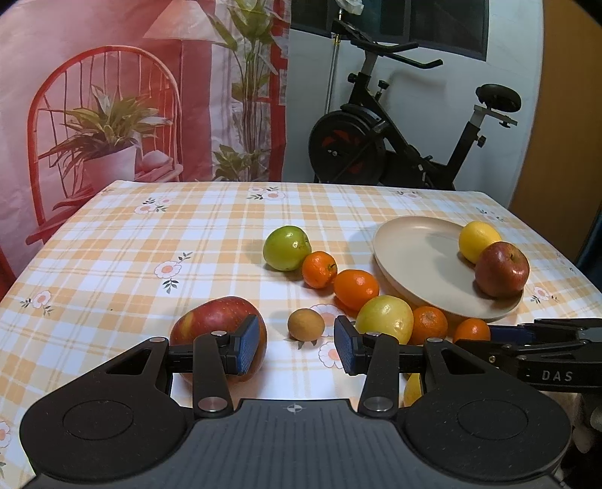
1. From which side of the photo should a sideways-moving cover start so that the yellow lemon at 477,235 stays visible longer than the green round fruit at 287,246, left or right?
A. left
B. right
A
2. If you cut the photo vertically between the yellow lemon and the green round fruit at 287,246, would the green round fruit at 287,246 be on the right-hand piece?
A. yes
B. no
B
